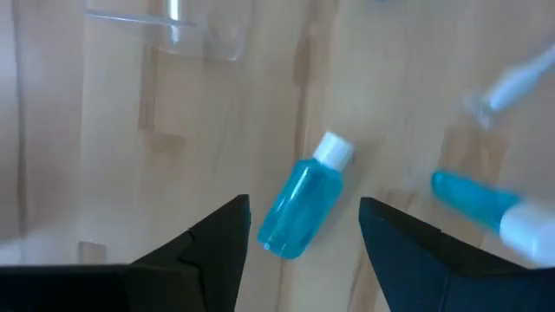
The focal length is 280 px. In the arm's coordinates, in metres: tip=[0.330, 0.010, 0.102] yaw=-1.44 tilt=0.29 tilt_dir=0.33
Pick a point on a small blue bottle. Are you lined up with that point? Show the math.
Small blue bottle: at (303, 208)
Going straight down, the gripper lands at: (303, 183)
Error right in the image ≈ 0.001 m
Error up in the image ≈ -0.015 m
Image right, in the arm's axes = (cos(yaw), sin(yaw)) = (cos(-1.44), sin(-1.44)) = (0.130, -0.991)
Image up, in the arm's axes = (-sin(yaw), cos(yaw)) = (0.991, 0.130)
Move = error right · image right + error up · image up = 0.001 · (0.130, -0.991) + (-0.015) · (0.991, 0.130) = (-0.015, -0.003) m
Target = tip + move = (0.330, 0.010) + (-0.015, -0.003) = (0.315, 0.007) m
Distance to move = √((-0.015)² + (-0.003)²) = 0.015 m
Lined up (within 0.02 m)? 0.015 < 0.02, so yes
